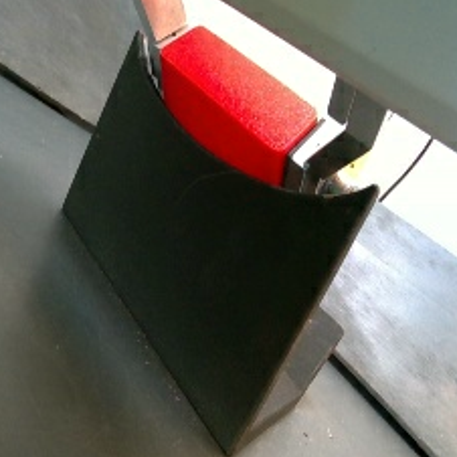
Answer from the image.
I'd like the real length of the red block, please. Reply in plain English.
That's around 59 mm.
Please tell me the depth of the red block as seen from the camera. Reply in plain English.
Close to 112 mm.
